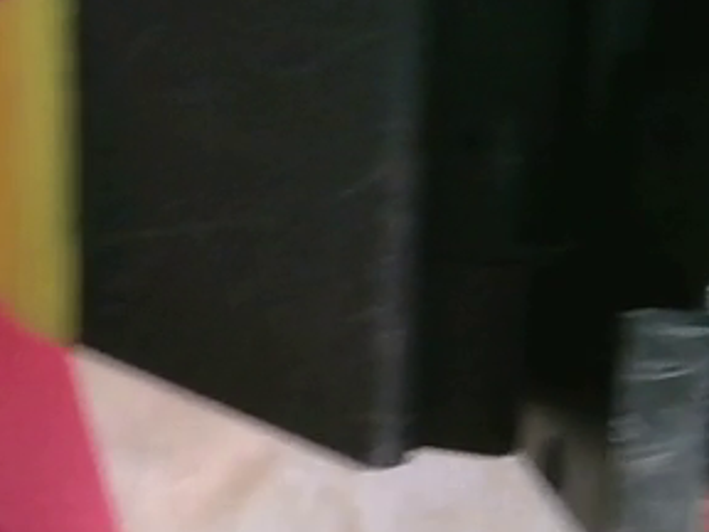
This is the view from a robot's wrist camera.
Pixel x=641, y=274 is how far from the camera?
roughly 7.8 cm
Can you tell how far pixel x=84, y=503 is from the camera?
roughly 14.0 cm
So how far is pixel x=3, y=380 from pixel x=84, y=503?
roughly 2.3 cm
Roughly how much farther back than pixel x=198, y=365 is pixel x=94, y=511?
roughly 5.3 cm
